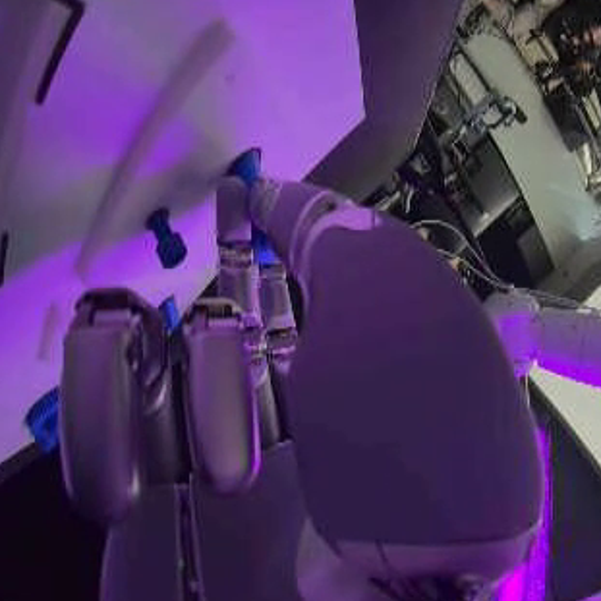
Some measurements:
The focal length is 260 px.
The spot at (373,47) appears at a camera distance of 0.125 m.
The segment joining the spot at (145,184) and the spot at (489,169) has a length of 1.602 m.
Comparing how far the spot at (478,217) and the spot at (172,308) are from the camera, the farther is the spot at (478,217).
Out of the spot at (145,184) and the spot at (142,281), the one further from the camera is the spot at (142,281).
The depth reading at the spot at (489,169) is 1.121 m.
